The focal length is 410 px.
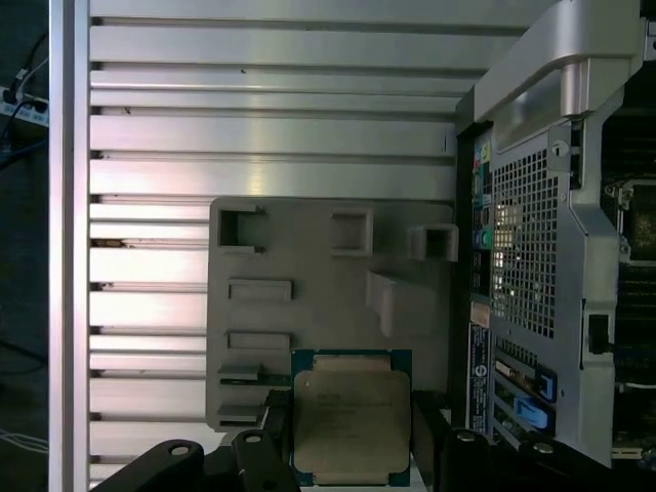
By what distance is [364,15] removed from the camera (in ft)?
1.186

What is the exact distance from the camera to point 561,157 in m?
0.216

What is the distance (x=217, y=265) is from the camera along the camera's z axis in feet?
1.177

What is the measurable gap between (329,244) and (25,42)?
1.333m

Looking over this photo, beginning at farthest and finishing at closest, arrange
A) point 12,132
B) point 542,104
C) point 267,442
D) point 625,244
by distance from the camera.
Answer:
point 12,132
point 625,244
point 542,104
point 267,442

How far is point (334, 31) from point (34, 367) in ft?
4.340

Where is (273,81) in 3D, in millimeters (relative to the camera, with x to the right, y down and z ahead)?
(-49, -152, 363)

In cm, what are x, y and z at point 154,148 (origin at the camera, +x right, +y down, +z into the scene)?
(-15.6, -9.2, 36.2)

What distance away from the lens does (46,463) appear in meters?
1.209

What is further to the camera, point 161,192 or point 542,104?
point 161,192

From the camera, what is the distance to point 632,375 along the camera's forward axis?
30.1 centimetres

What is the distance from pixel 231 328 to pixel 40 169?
114.2 cm

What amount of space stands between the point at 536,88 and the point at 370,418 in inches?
8.93

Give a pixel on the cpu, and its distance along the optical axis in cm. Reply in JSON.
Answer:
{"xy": [353, 414], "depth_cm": 14.3}

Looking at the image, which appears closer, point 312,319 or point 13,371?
point 312,319

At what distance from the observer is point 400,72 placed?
363 mm

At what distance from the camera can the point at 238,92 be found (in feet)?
1.188

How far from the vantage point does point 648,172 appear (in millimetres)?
349
